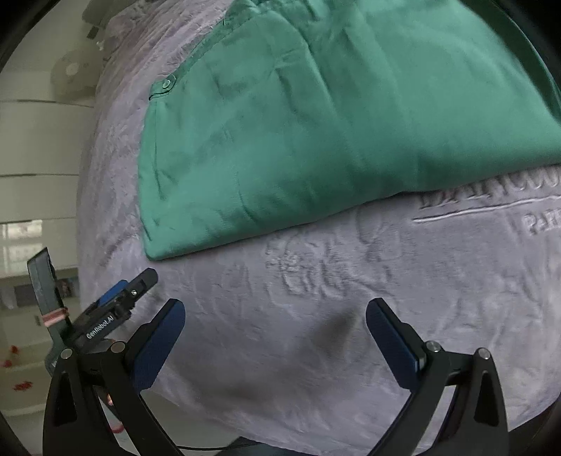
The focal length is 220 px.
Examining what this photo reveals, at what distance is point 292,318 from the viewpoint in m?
0.168

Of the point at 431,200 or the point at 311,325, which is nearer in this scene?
the point at 431,200

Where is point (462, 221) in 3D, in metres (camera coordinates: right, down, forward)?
(0.115, -0.011, 0.096)

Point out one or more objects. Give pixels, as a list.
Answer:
- pale floor [31, 368]

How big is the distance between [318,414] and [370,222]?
0.175 meters

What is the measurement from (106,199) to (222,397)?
1.690ft

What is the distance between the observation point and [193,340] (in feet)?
0.833

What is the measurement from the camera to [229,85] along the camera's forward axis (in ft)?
0.540

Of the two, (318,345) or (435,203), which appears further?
(318,345)

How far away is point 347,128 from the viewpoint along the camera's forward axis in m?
0.106

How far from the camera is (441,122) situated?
7.6cm

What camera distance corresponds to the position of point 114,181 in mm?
388

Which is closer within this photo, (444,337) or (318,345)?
(444,337)

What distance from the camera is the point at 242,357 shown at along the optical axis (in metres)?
0.208

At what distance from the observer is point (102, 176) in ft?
1.483

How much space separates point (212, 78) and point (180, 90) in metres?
0.072

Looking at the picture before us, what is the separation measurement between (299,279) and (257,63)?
0.623ft

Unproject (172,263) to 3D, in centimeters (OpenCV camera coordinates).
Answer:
(-13.7, 3.3, 26.4)
